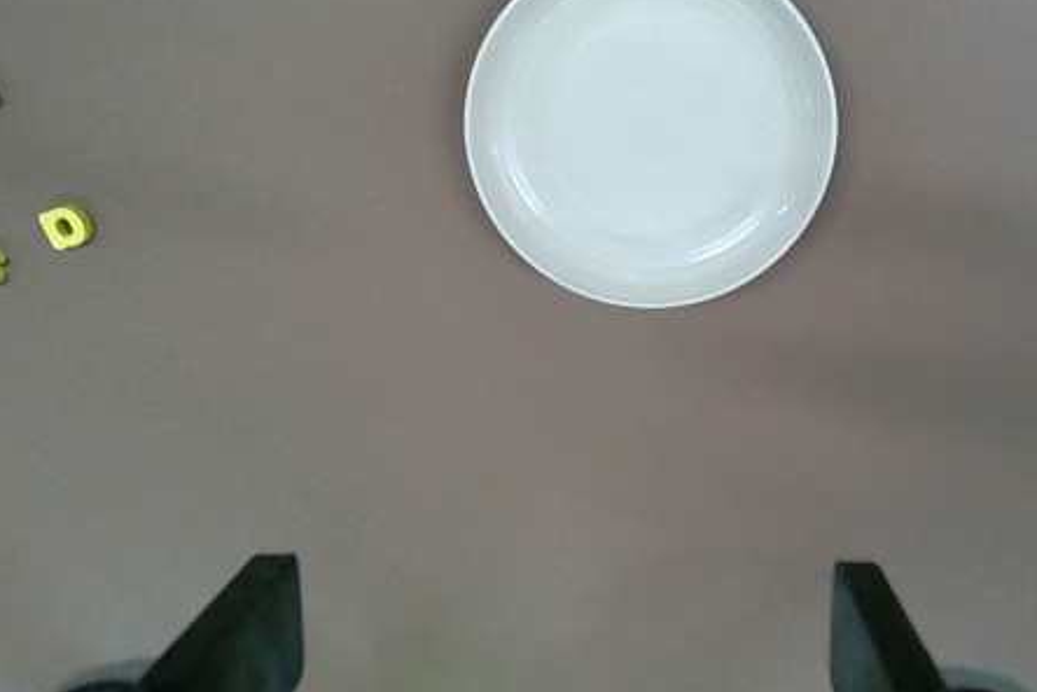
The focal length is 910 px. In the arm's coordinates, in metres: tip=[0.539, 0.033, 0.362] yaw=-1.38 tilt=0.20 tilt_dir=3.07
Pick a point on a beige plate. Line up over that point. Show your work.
Beige plate: at (650, 127)
Where the gripper would land: (641, 163)
Gap right in the picture: about 0.005 m
Gap up in the picture: about 0.020 m
Picture right, in the arm's axes = (cos(yaw), sin(yaw)) = (cos(-1.38), sin(-1.38)) = (0.190, -0.982)
Picture up, in the arm's axes = (-sin(yaw), cos(yaw)) = (0.982, 0.190)
Move = gap right * picture right + gap up * picture up = 0.005 * (0.190, -0.982) + 0.020 * (0.982, 0.190) = (0.021, -0.001) m
Goal = tip + move = (0.539, 0.033) + (0.021, -0.001) = (0.560, 0.032) m
Length of the move = sqrt(0.021^2 + (-0.001)^2) = 0.021 m
Lined up before the move (within 0.02 m)? 0.021 >= 0.02, so no
